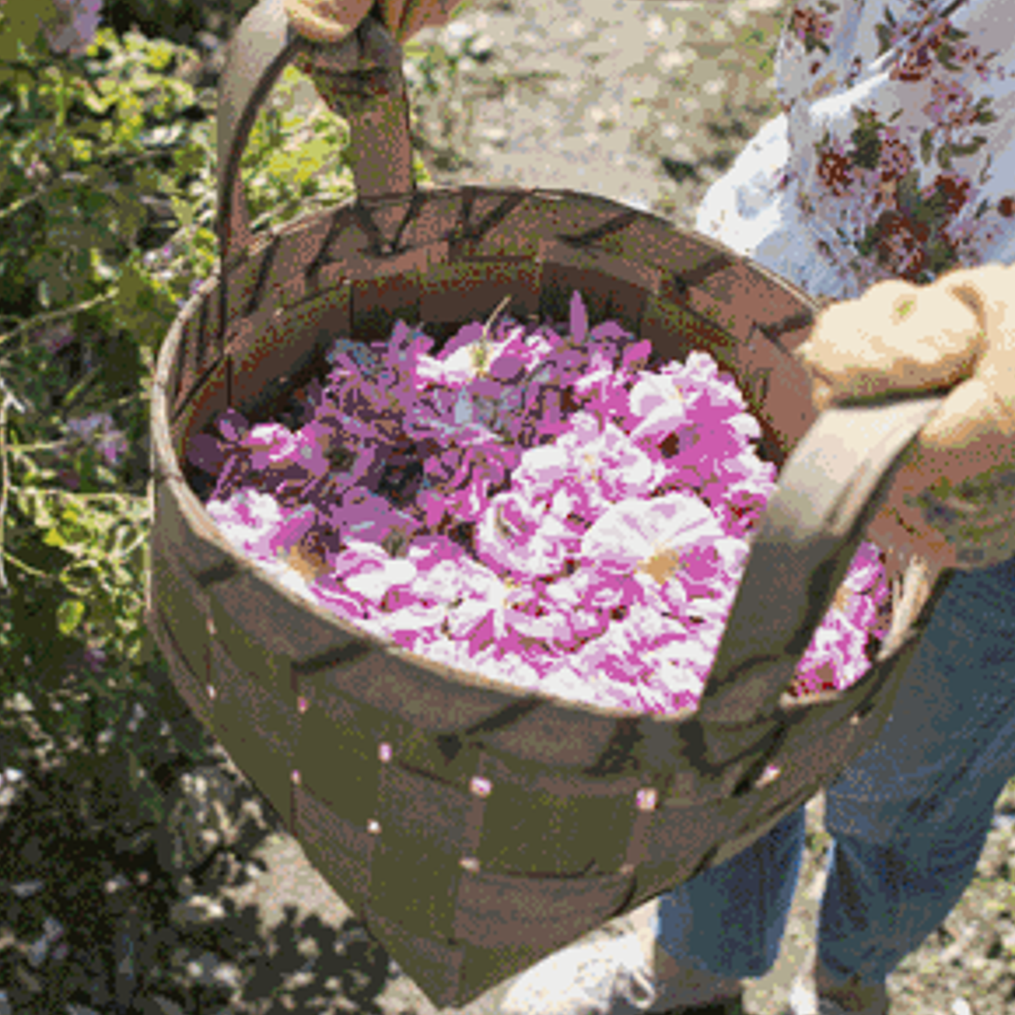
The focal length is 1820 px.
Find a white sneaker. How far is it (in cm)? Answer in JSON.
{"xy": [607, 988], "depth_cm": 153.0}
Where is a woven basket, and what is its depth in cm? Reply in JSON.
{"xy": [449, 743], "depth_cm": 76.4}
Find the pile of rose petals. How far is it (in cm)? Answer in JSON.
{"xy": [523, 509], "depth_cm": 94.9}
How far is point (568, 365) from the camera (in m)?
1.054
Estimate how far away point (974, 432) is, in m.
0.731
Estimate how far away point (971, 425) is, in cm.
73.0
